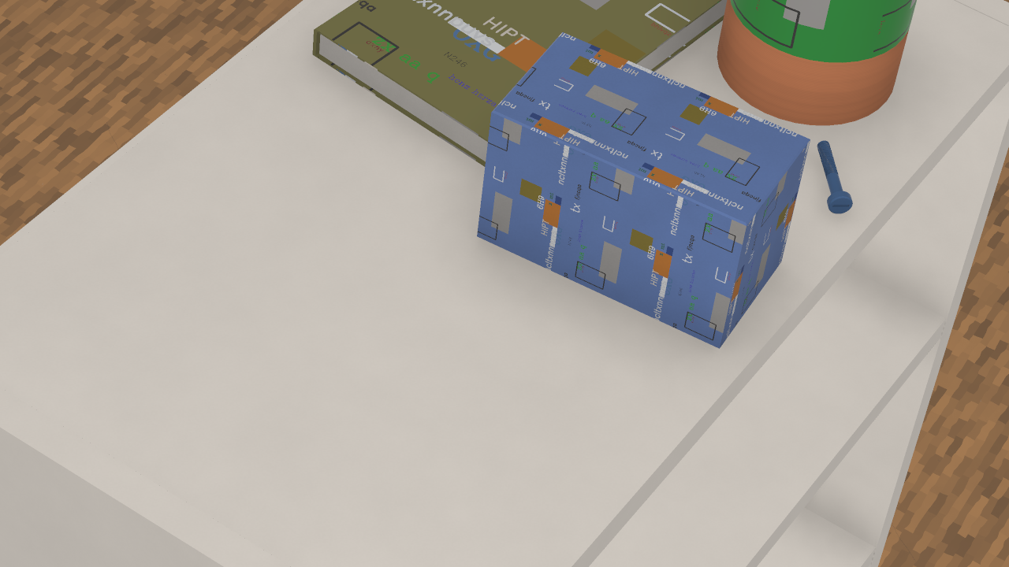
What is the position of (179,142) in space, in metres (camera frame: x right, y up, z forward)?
(-0.149, 0.065, 1.204)

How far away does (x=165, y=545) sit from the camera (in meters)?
1.053

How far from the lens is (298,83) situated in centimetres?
123.9

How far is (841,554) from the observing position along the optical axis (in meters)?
1.600

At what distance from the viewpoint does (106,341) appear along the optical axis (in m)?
1.114

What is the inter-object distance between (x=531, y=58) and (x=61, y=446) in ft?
1.019

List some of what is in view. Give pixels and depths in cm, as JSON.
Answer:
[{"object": "bolt", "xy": [837, 195], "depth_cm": 120.2}]

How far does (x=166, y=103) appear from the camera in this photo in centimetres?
318.2

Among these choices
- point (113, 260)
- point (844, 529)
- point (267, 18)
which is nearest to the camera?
point (113, 260)

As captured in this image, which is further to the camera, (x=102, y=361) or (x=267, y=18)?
(x=267, y=18)

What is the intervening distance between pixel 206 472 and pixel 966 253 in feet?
1.711

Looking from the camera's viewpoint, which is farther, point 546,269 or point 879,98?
point 879,98

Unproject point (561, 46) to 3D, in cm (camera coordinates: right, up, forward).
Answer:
(2.5, 10.5, 115.6)

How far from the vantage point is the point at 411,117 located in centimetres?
122.8

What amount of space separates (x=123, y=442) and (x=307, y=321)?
103 millimetres

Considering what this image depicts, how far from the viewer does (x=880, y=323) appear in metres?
1.452

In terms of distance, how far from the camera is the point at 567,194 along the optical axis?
1.131 meters

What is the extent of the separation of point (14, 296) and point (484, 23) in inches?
10.70
